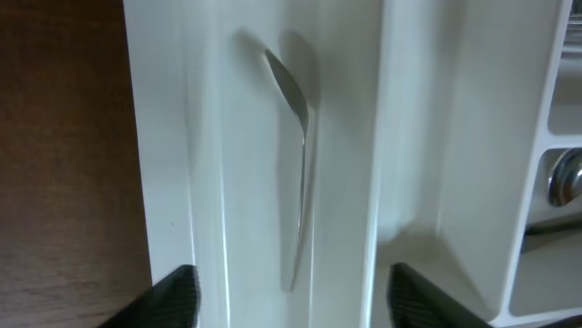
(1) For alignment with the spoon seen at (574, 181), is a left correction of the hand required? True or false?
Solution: false
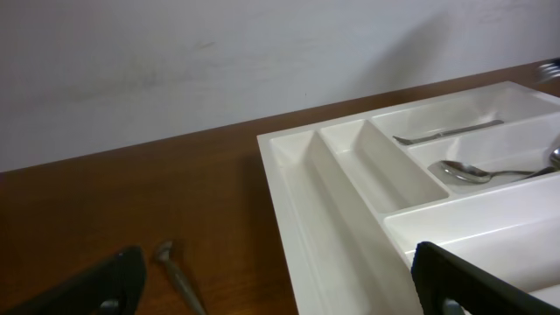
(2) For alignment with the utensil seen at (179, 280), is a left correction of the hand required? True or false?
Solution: true
